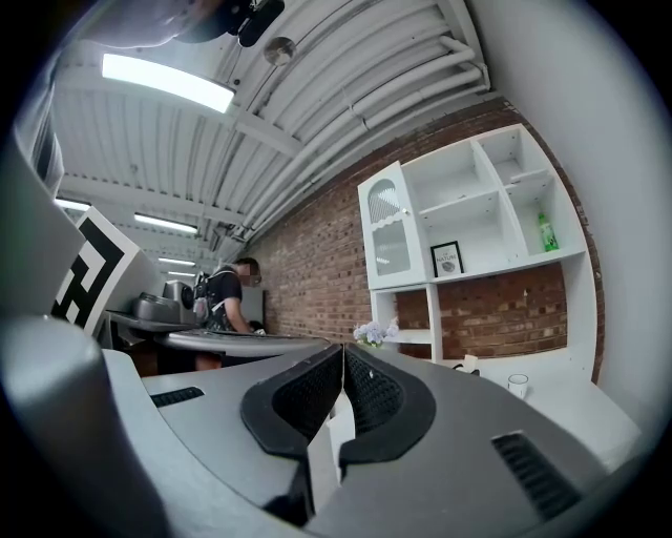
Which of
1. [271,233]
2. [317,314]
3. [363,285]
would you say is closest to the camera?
[363,285]

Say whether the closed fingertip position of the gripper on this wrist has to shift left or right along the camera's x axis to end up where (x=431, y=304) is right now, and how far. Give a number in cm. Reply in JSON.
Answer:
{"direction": "right", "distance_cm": 38.2}

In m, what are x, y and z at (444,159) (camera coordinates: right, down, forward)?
(0.554, -0.571, 0.658)

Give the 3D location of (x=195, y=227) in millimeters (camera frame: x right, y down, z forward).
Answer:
(-2575, -692, 2195)

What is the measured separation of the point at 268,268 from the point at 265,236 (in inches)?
26.21

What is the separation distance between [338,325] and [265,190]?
2.162m

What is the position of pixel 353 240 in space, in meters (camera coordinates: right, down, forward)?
(0.107, -0.222, 1.319)

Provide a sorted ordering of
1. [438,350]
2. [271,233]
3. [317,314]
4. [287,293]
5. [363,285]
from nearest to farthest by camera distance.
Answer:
[438,350]
[363,285]
[317,314]
[287,293]
[271,233]

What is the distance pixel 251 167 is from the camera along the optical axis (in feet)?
5.575

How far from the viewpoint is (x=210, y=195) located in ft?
6.602

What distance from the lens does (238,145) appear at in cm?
135.6

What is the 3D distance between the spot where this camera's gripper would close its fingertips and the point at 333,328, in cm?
133.1

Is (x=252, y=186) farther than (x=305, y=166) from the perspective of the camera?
Yes

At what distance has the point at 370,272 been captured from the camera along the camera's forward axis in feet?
2.624

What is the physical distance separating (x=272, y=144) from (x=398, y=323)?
6.258 feet

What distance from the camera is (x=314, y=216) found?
1.742 m

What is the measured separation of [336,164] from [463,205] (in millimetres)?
1245

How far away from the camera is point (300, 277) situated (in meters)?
1.756

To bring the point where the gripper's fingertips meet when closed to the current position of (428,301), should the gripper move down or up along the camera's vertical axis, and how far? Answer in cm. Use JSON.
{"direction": "down", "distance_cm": 9.2}

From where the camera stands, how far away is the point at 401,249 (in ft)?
2.314

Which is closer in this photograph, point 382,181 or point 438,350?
point 438,350

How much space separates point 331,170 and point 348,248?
3.008 ft

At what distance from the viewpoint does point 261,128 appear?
1111 mm

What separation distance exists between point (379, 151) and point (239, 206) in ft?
8.047

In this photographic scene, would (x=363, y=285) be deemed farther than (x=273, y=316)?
No

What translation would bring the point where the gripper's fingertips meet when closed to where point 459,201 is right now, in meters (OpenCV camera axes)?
(0.513, -0.331, 0.449)

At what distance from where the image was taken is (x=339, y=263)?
1.390 m
